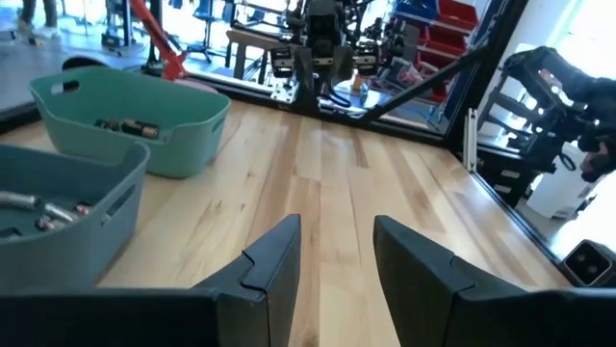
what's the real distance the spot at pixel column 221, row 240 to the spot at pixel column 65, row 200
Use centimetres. Close to 15.6 cm.
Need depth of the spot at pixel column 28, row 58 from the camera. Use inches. Approximately 104.1 in.
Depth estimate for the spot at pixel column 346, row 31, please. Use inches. 19.7 in.
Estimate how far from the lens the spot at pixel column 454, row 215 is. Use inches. Close to 16.8 in.
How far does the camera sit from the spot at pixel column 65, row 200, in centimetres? It's roughly 29.5 cm from the lens.
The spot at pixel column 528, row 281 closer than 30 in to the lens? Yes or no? Yes
